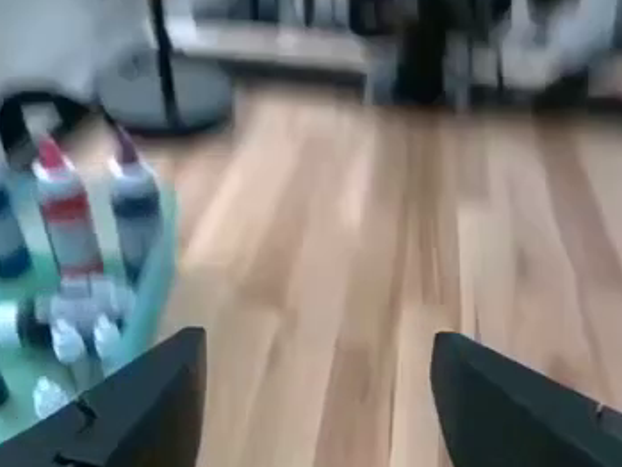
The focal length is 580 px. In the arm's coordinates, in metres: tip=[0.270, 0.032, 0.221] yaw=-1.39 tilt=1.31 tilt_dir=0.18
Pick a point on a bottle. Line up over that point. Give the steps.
Bottle: pixel (63, 198)
Spot straight below the gripper: below the image
Offset right in the image ≈ -0.163 m
Offset up in the image ≈ 0.280 m
Image right, in the arm's axes = (cos(yaw), sin(yaw)) = (cos(-1.39), sin(-1.39)) = (0.180, -0.984)
Image up, in the arm's axes = (-sin(yaw), cos(yaw)) = (0.984, 0.180)
Move = offset right × image right + offset up × image up = -0.163 × (0.180, -0.984) + 0.280 × (0.984, 0.180) = (0.246, 0.211) m
Goal = tip + move = (0.270, 0.032) + (0.246, 0.211) = (0.516, 0.243) m
Length of the move = √(0.246² + 0.211²) = 0.324 m
Already lined up (within 0.02 m)? 0.324 ≥ 0.02, so no
